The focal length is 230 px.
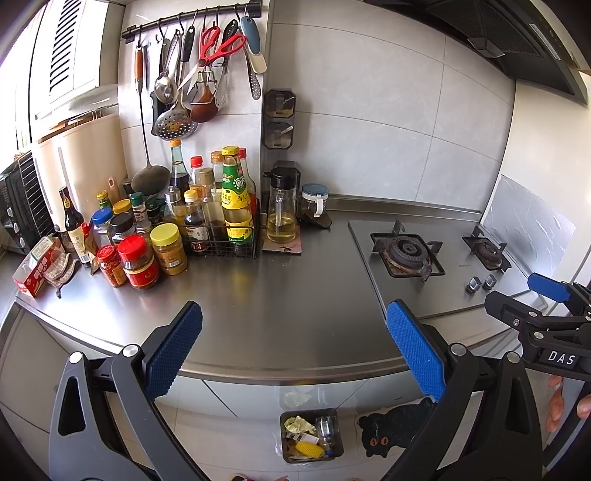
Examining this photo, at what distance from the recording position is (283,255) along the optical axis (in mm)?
590

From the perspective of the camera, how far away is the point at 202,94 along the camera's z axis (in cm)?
42.5

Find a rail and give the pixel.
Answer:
(207, 12)

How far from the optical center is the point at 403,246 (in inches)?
23.97

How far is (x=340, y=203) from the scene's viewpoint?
0.801 meters

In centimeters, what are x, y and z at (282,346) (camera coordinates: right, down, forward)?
(-2.4, 19.5, 37.9)

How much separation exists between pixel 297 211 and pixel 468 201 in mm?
831

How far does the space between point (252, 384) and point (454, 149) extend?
100.3 centimetres

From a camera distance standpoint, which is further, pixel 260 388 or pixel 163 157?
pixel 163 157

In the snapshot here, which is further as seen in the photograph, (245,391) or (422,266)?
(422,266)

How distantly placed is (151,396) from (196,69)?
566mm

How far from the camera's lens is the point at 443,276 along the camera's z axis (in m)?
0.538

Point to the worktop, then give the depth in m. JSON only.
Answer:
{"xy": [280, 296], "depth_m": 0.479}

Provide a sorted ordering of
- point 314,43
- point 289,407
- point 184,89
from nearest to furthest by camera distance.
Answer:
point 184,89 < point 314,43 < point 289,407

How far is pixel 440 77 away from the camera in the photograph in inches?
20.80

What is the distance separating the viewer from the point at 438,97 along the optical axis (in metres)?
0.576

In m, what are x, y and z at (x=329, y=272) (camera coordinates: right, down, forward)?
(0.082, 0.083, 0.549)

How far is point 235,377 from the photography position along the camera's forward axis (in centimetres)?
32.2

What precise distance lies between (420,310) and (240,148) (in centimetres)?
57.1

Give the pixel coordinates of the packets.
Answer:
(37, 266)

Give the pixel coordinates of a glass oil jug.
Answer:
(281, 211)
